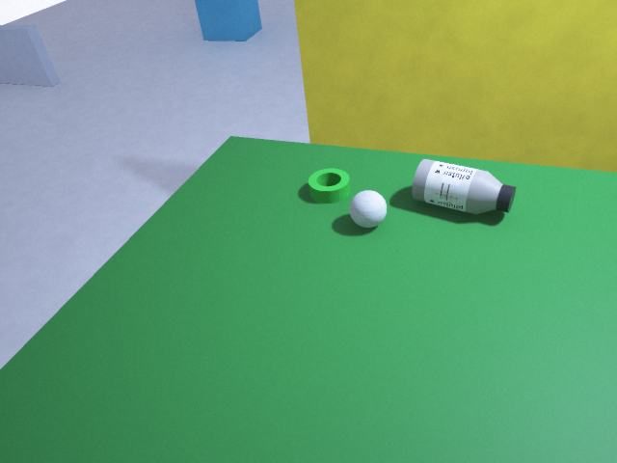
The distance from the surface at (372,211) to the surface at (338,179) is 0.11 m.
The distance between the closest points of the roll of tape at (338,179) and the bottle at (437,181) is 0.08 m.
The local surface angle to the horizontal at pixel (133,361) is 0 degrees.
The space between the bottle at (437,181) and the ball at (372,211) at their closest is 0.04 m.
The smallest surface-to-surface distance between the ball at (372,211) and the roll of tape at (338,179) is 0.04 m.
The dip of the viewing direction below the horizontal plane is 39 degrees.
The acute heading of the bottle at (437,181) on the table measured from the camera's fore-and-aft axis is 54 degrees.
